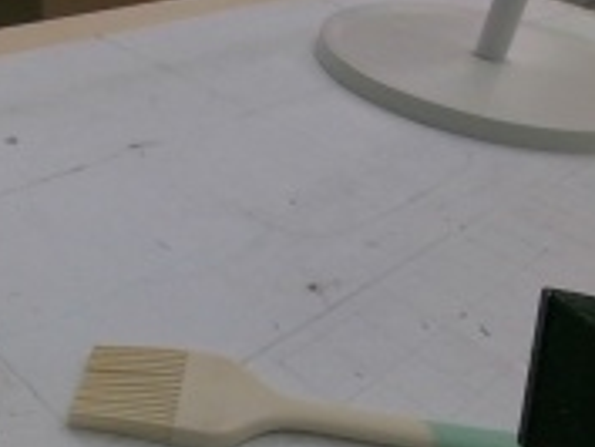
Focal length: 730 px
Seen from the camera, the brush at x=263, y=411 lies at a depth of 19.9 centimeters.
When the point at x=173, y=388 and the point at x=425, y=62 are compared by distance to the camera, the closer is the point at x=173, y=388.
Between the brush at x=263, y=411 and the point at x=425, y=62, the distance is 31.0 centimeters.
